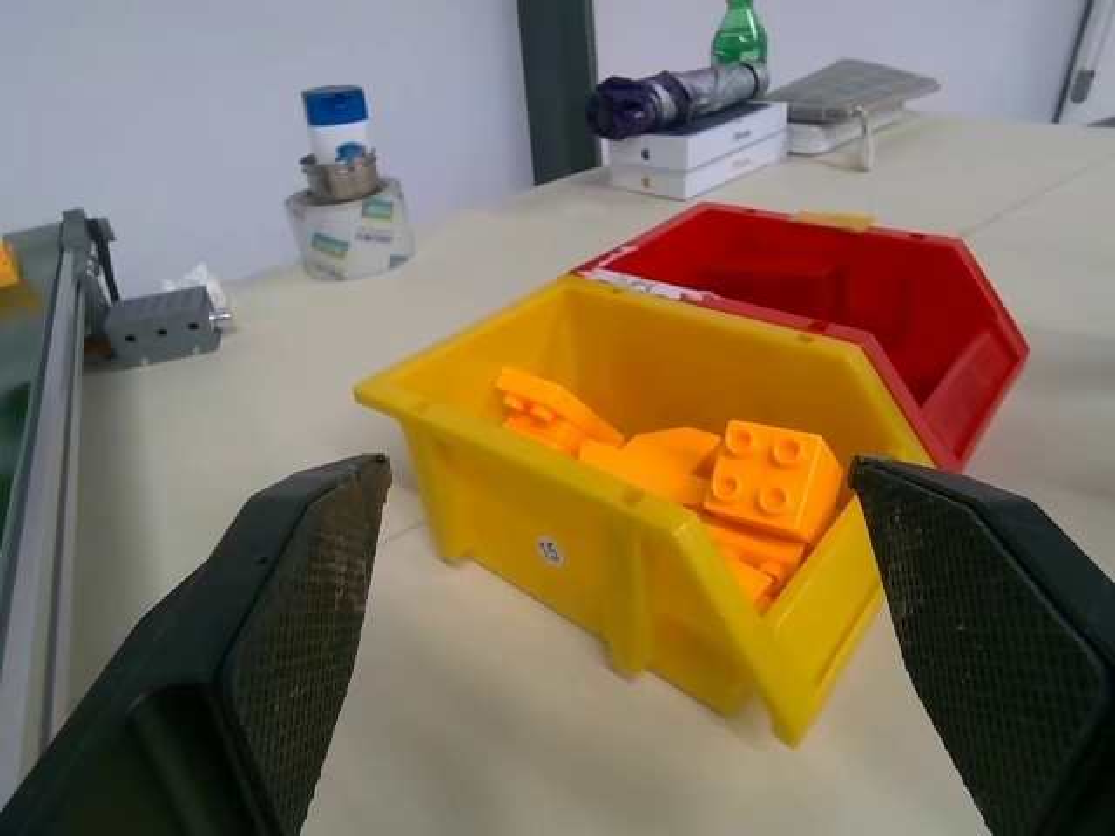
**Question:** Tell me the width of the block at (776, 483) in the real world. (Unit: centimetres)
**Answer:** About 4.1 centimetres.

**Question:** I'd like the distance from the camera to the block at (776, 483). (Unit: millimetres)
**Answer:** Around 211 millimetres.

